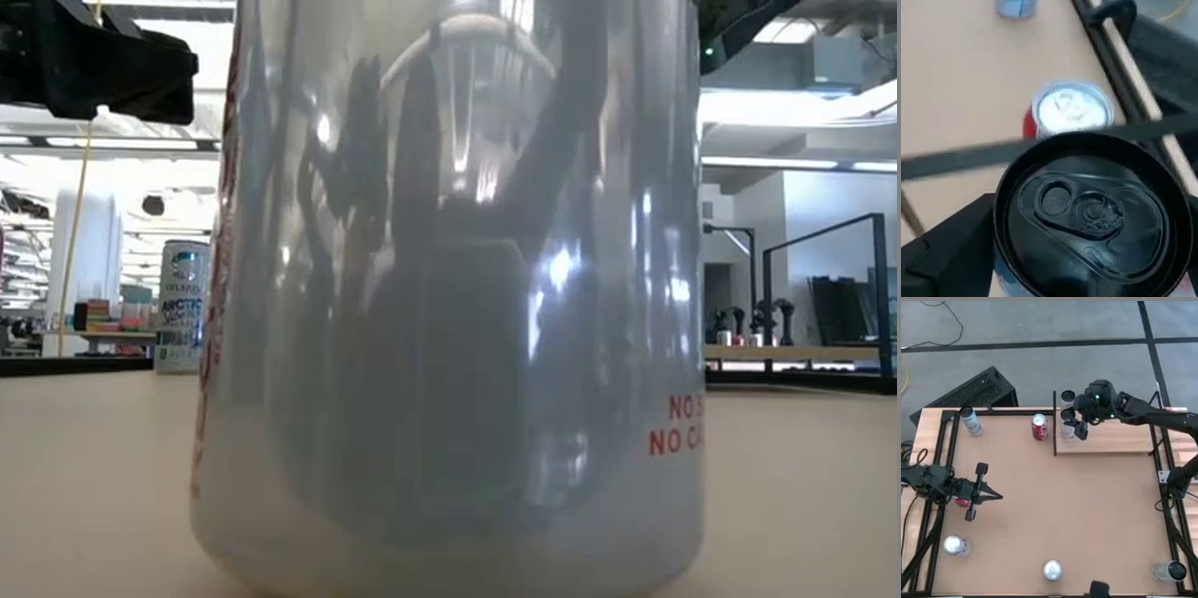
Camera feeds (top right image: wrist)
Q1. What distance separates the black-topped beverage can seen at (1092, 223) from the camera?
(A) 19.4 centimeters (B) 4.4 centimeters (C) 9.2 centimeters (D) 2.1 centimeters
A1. C

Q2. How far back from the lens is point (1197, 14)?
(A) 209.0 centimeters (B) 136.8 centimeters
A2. A

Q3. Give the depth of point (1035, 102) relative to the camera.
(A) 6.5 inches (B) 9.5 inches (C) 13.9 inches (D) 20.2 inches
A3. B

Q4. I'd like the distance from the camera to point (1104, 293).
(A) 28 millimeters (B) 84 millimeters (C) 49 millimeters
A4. B

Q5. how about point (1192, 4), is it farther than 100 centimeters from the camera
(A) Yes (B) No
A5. A

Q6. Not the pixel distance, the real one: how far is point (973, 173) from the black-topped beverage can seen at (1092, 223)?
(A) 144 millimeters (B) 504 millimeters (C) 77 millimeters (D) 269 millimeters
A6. D

